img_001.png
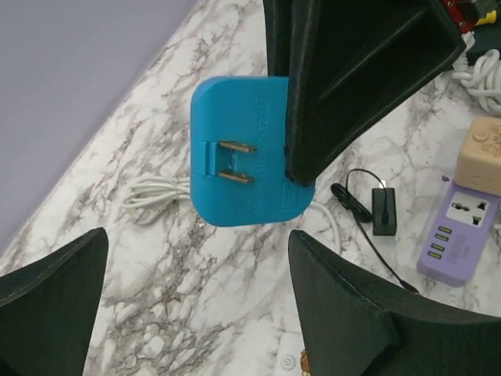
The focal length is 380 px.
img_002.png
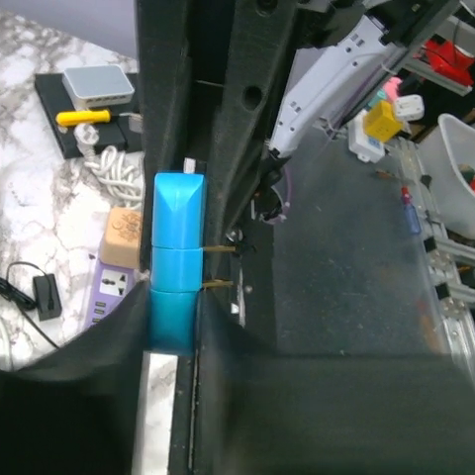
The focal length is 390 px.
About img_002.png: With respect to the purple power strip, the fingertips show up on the right side of the frame.
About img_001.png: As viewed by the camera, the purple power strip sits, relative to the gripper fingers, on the right.
